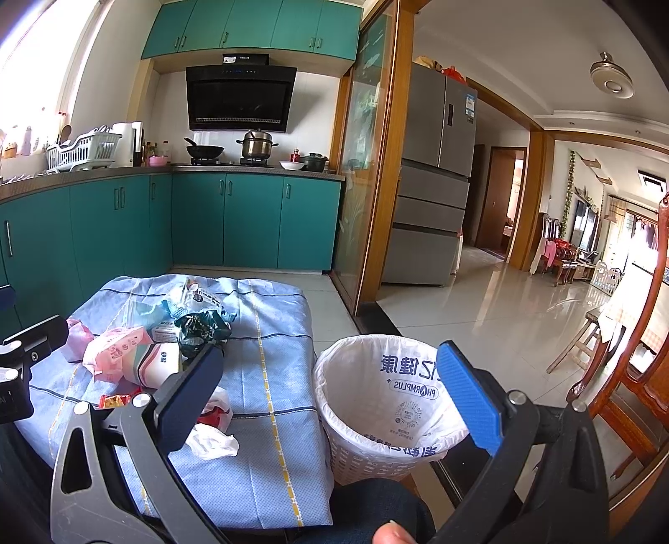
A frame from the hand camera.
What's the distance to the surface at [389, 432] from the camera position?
approximately 0.48 meters

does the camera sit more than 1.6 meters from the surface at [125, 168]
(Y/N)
N

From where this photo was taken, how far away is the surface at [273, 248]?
approximately 1.89 meters

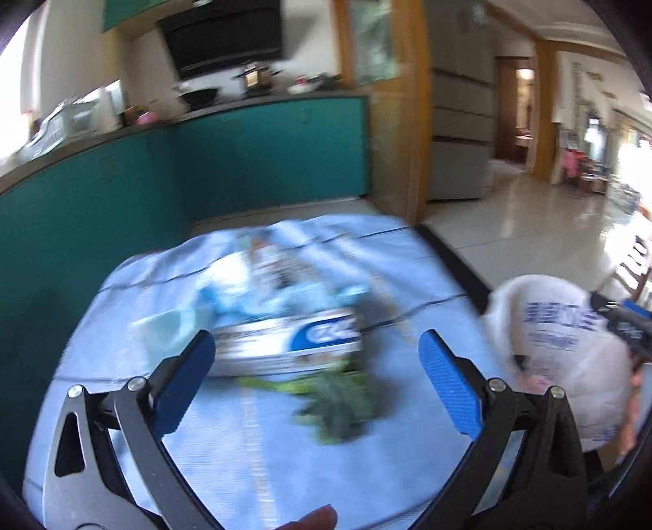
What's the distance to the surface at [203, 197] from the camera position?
approximately 1.54 meters

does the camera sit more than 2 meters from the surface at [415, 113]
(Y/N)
N

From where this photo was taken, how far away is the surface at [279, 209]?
approximately 1.70 meters

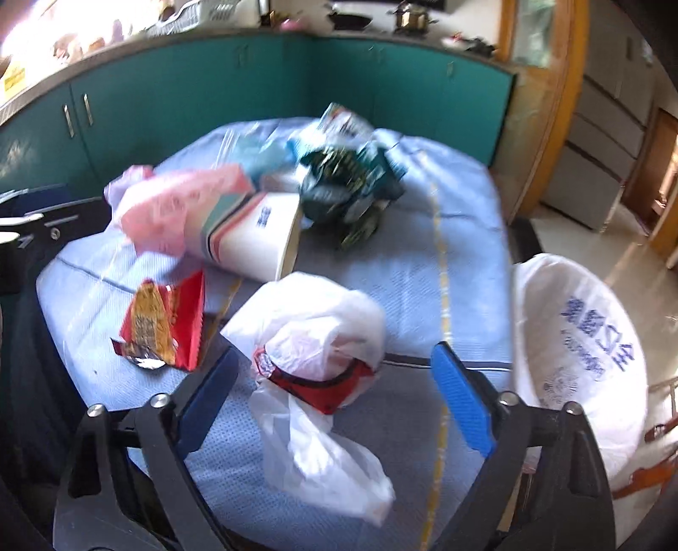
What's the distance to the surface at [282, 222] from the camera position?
approximately 0.18 meters

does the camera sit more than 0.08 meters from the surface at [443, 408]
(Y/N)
Y

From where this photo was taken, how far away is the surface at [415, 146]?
approximately 0.38 meters

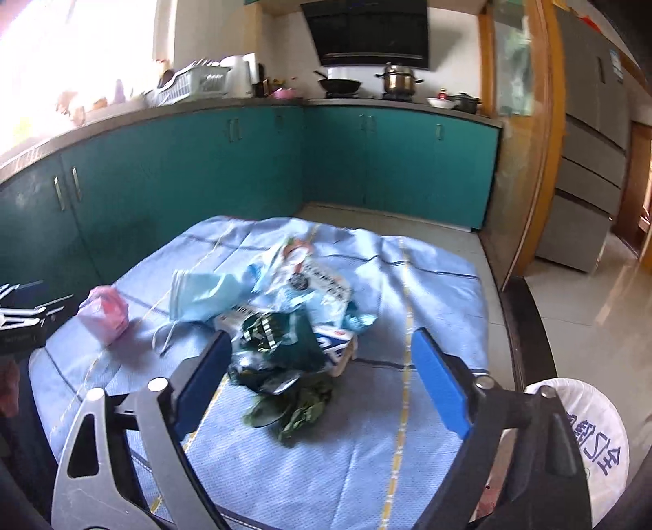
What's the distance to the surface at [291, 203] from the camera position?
approximately 1.59 meters

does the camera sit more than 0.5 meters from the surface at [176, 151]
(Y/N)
Y

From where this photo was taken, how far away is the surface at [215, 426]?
approximately 0.16 meters

